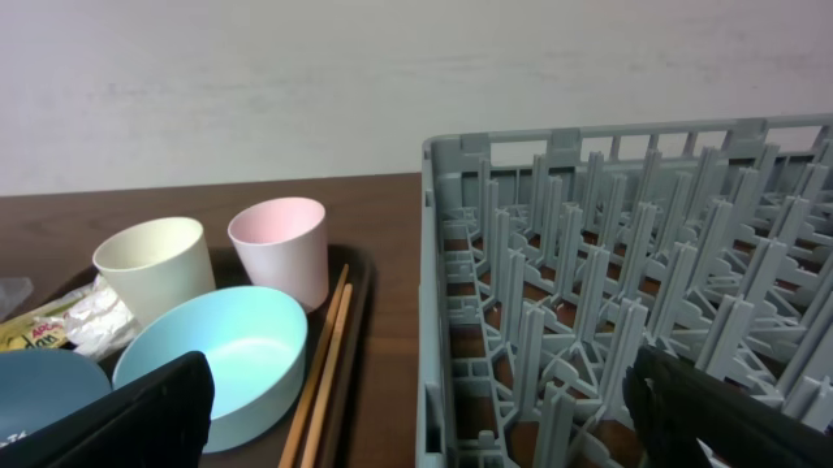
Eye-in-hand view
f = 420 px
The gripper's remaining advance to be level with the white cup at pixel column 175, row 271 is 19.6 centimeters.
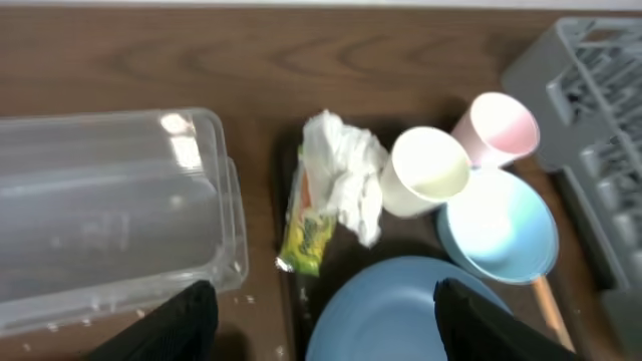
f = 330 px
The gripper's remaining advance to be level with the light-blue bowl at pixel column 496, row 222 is 24.6 centimeters.
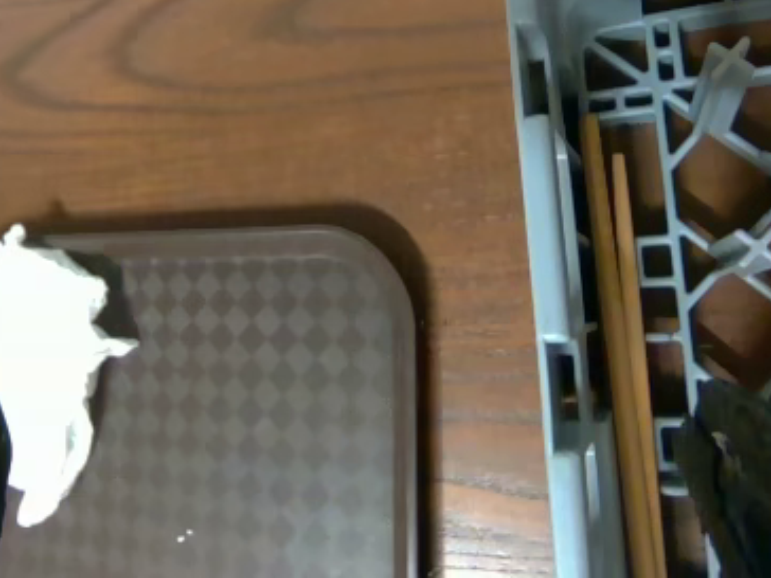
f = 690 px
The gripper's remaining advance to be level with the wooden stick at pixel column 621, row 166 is 17.8 centimeters.
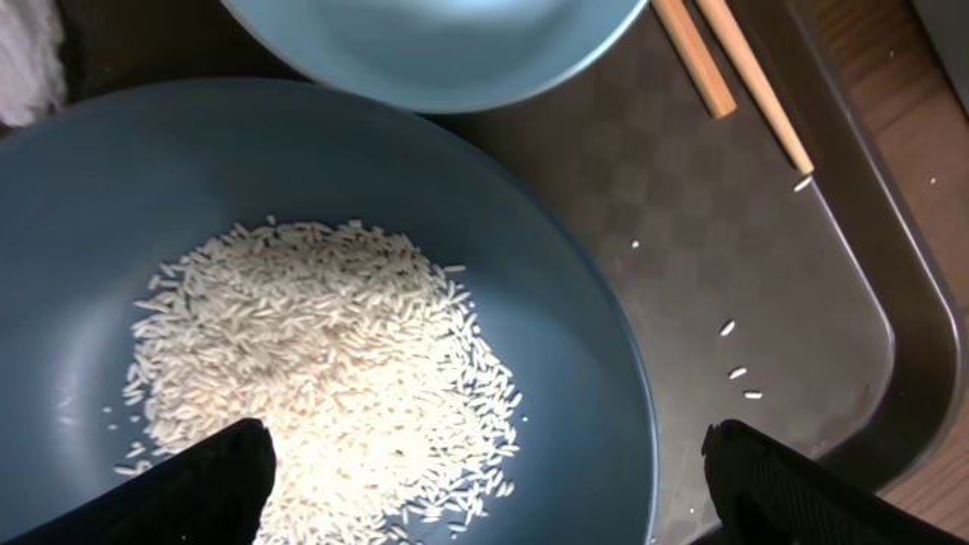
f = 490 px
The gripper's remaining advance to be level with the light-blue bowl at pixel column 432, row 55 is 10.4 centimeters.
